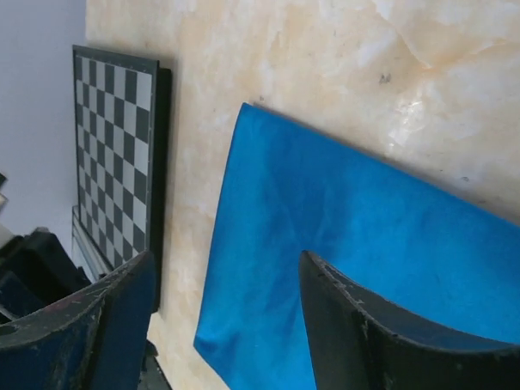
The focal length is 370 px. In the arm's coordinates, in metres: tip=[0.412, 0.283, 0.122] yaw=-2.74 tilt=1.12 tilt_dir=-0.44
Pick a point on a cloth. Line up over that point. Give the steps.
Cloth: at (313, 198)
Where the gripper would land: (370, 230)
Error right in the picture ≈ -0.043 m
Error up in the picture ≈ 0.014 m
Picture right, in the arm's axes = (cos(yaw), sin(yaw)) = (cos(-2.74), sin(-2.74)) = (-0.920, -0.391)
Picture up, in the arm's axes = (-sin(yaw), cos(yaw)) = (0.391, -0.920)
Move = error right × picture right + error up × picture up = -0.043 × (-0.920, -0.391) + 0.014 × (0.391, -0.920) = (0.045, 0.004) m
Goal = tip + move = (0.412, 0.283) + (0.045, 0.004) = (0.457, 0.287) m
Length of the move = √(0.045² + 0.004²) = 0.045 m
Lined up to begin with (within 0.02 m)? 0.045 ≥ 0.02, so no
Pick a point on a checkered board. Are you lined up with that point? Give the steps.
Checkered board: at (121, 82)
Where the gripper would land: (370, 230)
Error right in the picture ≈ -0.324 m
Error up in the picture ≈ 0.127 m
Picture right, in the arm's axes = (cos(yaw), sin(yaw)) = (cos(-2.74), sin(-2.74)) = (-0.920, -0.391)
Picture up, in the arm's axes = (-sin(yaw), cos(yaw)) = (0.391, -0.920)
Move = error right × picture right + error up × picture up = -0.324 × (-0.920, -0.391) + 0.127 × (0.391, -0.920) = (0.348, 0.010) m
Goal = tip + move = (0.412, 0.283) + (0.348, 0.010) = (0.760, 0.293) m
Length of the move = √(0.348² + 0.010²) = 0.348 m
Lined up (within 0.02 m)? 0.348 ≥ 0.02, so no
